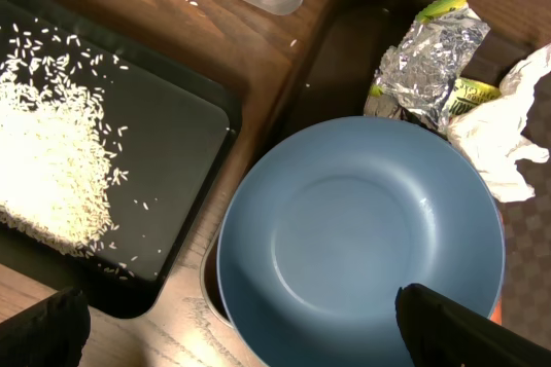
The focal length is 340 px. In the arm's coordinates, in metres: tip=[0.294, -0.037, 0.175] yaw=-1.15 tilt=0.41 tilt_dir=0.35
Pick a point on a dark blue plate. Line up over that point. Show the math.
Dark blue plate: pixel (363, 217)
Going straight down, the gripper lands at: (233, 224)
Error right in the image ≈ 0.108 m
Error up in the image ≈ 0.001 m
Image right, in the arm's axes = (cos(yaw), sin(yaw)) = (cos(-1.15), sin(-1.15)) = (0.408, -0.913)
Image up, in the arm's axes = (-sin(yaw), cos(yaw)) = (0.913, 0.408)
Move = error right · image right + error up · image up = 0.108 · (0.408, -0.913) + 0.001 · (0.913, 0.408) = (0.045, -0.098) m
New position = tip + move = (0.294, -0.037) + (0.045, -0.098) = (0.339, -0.135) m
Distance to move = √(0.045² + (-0.098)²) = 0.108 m
Lined up before moving (within 0.02 m)? 0.108 ≥ 0.02, so no
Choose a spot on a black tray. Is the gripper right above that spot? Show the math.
Black tray: pixel (177, 109)
Going straight down, the gripper lands at: (233, 224)
Error right in the image ≈ -0.045 m
Error up in the image ≈ 0.087 m
Image right, in the arm's axes = (cos(yaw), sin(yaw)) = (cos(-1.15), sin(-1.15)) = (0.408, -0.913)
Image up, in the arm's axes = (-sin(yaw), cos(yaw)) = (0.913, 0.408)
Move = error right · image right + error up · image up = -0.045 · (0.408, -0.913) + 0.087 · (0.913, 0.408) = (0.061, 0.077) m
New position = tip + move = (0.294, -0.037) + (0.061, 0.077) = (0.355, 0.040) m
Distance to move = √(0.061² + 0.077²) = 0.098 m
Lined up (within 0.02 m)? 0.098 ≥ 0.02, so no
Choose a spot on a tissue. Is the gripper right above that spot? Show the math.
Tissue: pixel (483, 132)
Going straight down, the gripper lands at: (233, 224)
Error right in the image ≈ 0.184 m
Error up in the image ≈ 0.069 m
Image right, in the arm's axes = (cos(yaw), sin(yaw)) = (cos(-1.15), sin(-1.15)) = (0.408, -0.913)
Image up, in the arm's axes = (-sin(yaw), cos(yaw)) = (0.913, 0.408)
Move = error right · image right + error up · image up = 0.184 · (0.408, -0.913) + 0.069 · (0.913, 0.408) = (0.138, -0.140) m
New position = tip + move = (0.294, -0.037) + (0.138, -0.140) = (0.432, -0.177) m
Distance to move = √(0.138² + (-0.140)²) = 0.197 m
Lined up (within 0.02 m)? 0.197 ≥ 0.02, so no
